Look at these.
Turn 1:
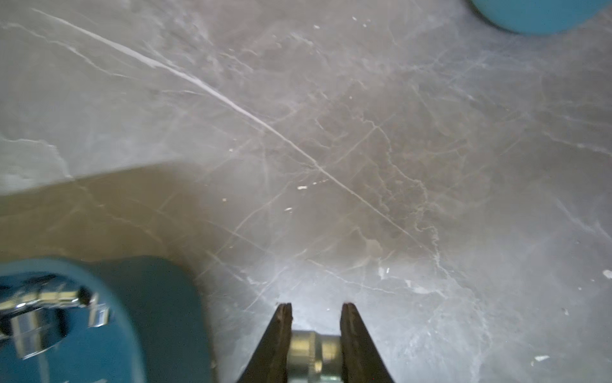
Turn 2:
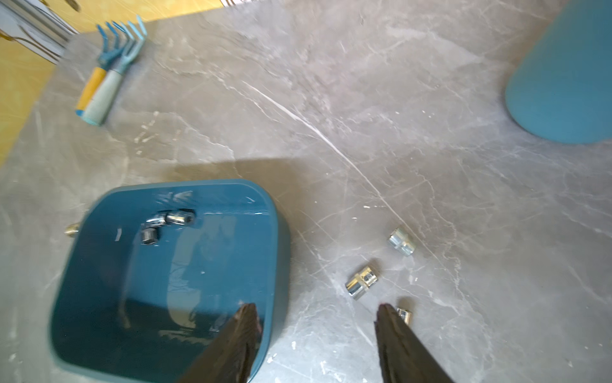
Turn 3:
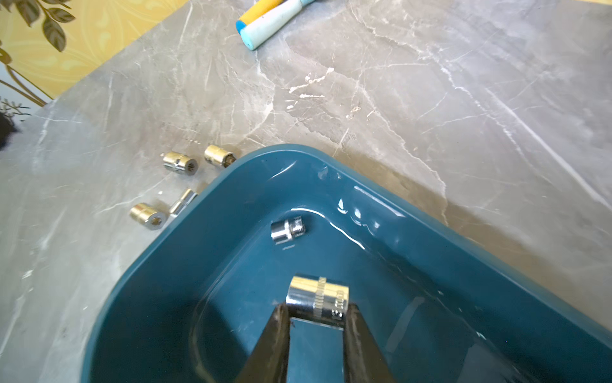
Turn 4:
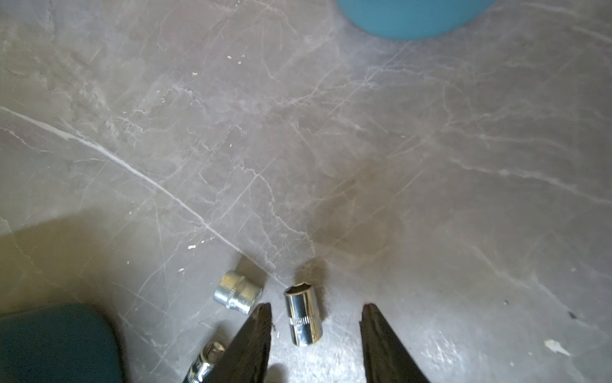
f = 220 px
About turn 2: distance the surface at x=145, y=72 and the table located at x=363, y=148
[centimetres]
44.5cm
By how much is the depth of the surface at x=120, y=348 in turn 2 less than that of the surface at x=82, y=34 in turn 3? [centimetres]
14.2cm
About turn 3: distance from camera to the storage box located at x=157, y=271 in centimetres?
13.3cm
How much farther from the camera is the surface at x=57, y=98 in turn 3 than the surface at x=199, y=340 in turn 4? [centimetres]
21.6cm
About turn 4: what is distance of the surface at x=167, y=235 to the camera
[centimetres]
15.7cm
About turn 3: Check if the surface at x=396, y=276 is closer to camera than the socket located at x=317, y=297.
no
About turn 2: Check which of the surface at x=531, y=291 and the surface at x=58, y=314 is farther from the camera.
the surface at x=58, y=314
